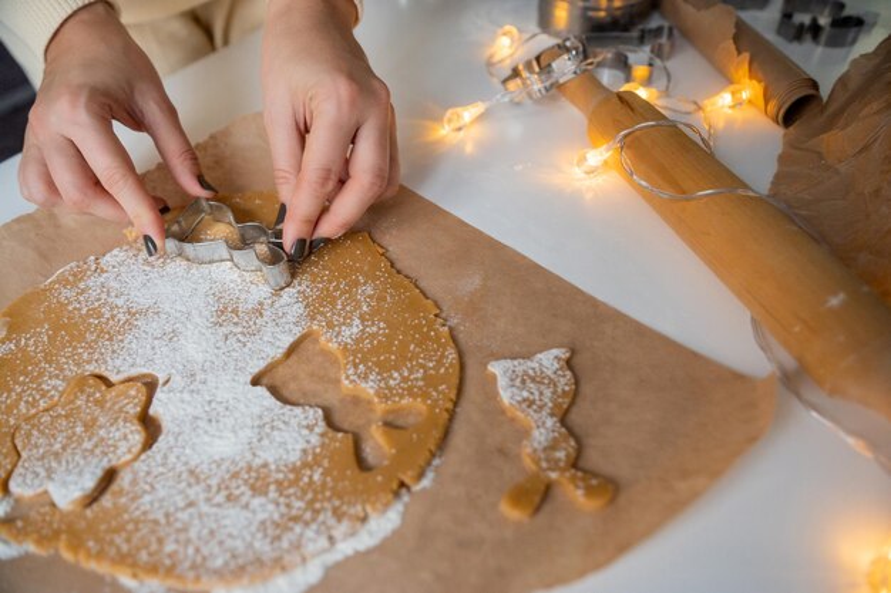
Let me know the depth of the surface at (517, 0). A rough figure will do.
706 millimetres.
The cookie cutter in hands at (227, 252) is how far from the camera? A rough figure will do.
483 millimetres.
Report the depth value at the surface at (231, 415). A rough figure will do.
418 millimetres.
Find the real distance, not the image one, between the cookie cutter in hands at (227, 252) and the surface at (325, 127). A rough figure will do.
88 millimetres.
